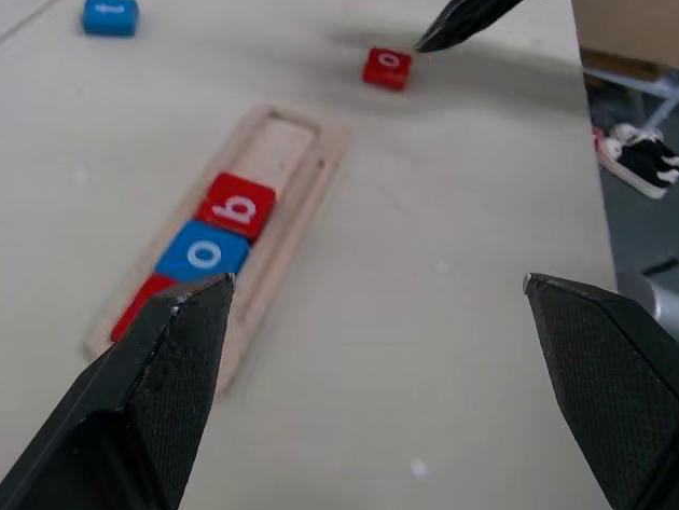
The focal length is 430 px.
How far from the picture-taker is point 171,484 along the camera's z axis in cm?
6.6

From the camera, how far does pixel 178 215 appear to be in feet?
0.651

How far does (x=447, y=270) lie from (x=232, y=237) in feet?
0.332

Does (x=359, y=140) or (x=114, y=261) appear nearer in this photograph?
(x=114, y=261)

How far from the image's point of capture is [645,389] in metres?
0.062

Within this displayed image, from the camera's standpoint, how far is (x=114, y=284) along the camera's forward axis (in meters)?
0.174

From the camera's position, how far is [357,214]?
0.211m

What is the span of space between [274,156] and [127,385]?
184mm

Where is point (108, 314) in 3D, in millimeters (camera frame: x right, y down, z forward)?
(-91, 23, 167)

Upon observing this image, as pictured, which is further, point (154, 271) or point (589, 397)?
point (154, 271)

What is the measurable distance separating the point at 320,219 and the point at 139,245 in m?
0.082

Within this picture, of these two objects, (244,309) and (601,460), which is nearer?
(601,460)

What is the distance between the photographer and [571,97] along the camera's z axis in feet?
1.016

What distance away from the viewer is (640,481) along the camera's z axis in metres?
0.063

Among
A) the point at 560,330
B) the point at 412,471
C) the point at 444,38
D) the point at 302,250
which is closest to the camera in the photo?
the point at 560,330

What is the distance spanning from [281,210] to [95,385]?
155 millimetres

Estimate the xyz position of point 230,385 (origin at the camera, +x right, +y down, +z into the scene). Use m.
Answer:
(-0.040, 0.048, 0.157)

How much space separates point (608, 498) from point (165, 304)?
0.082 m

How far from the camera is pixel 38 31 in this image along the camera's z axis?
0.255 m

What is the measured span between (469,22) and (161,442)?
0.257 meters

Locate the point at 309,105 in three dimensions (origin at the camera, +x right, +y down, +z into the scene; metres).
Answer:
(-0.017, -0.089, 0.252)

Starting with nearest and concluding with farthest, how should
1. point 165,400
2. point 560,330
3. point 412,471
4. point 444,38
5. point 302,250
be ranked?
point 165,400 → point 560,330 → point 412,471 → point 302,250 → point 444,38

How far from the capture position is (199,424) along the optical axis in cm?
7.8
